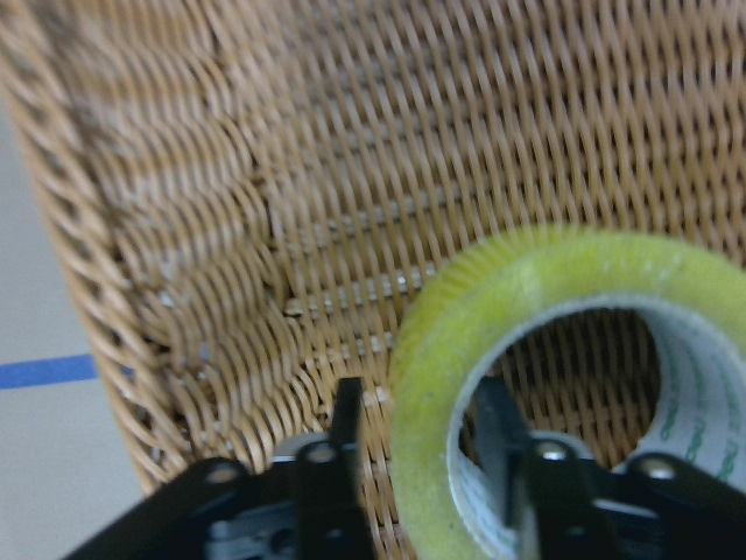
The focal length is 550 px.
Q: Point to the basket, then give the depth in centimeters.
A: (233,174), 18.4 centimetres
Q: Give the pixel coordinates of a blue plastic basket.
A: Not found
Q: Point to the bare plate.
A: Not in this picture
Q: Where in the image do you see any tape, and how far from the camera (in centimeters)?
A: (558,274), 13.1 centimetres
